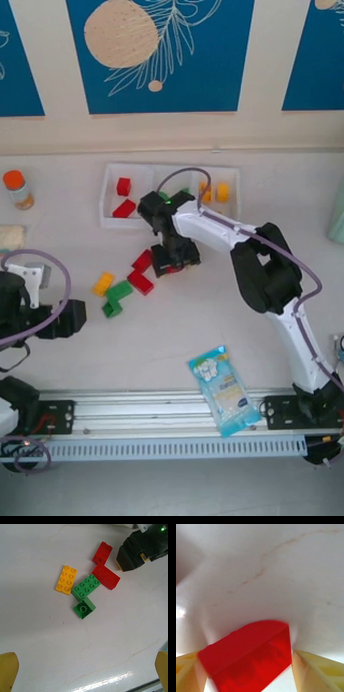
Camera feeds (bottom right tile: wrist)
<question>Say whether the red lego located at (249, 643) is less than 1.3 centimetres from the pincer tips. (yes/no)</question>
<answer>no</answer>
